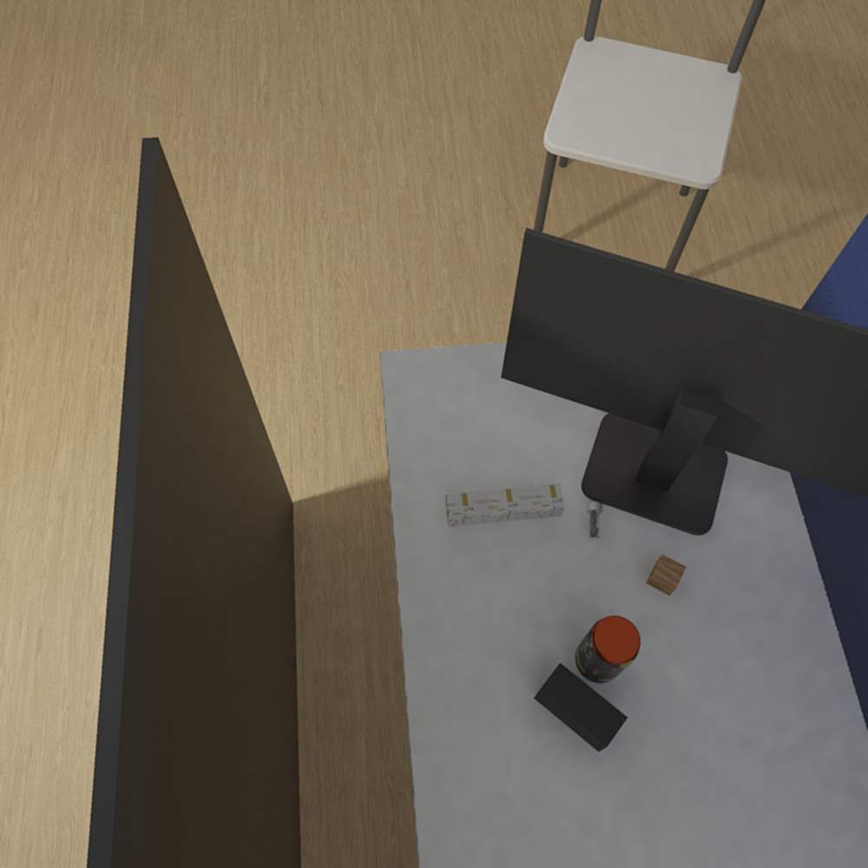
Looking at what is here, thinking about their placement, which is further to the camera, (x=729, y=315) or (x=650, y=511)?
(x=650, y=511)

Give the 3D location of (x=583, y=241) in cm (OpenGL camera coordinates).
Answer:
(44.4, 57.0, -254.2)

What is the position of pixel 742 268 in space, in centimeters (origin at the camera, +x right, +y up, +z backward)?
(90.2, 48.3, -250.5)

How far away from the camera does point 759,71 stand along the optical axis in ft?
9.403

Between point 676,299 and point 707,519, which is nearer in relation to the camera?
point 676,299

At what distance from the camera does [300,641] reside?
201.1 centimetres

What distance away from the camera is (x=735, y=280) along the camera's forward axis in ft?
8.155

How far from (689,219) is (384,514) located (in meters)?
1.076

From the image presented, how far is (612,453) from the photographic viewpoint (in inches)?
56.69

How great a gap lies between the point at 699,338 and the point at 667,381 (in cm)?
11.7

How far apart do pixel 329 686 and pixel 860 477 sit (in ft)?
4.075

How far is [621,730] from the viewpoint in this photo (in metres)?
1.254

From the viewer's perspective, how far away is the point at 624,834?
1.193 m

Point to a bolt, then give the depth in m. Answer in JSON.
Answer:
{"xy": [594, 519], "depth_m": 1.377}

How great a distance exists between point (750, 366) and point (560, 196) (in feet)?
5.423

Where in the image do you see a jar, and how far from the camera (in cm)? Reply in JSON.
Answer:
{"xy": [608, 649], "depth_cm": 116.4}

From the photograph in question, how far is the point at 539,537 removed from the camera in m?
1.383

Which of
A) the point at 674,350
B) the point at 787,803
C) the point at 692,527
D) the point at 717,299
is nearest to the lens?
the point at 717,299

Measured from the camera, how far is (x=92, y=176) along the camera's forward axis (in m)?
2.631
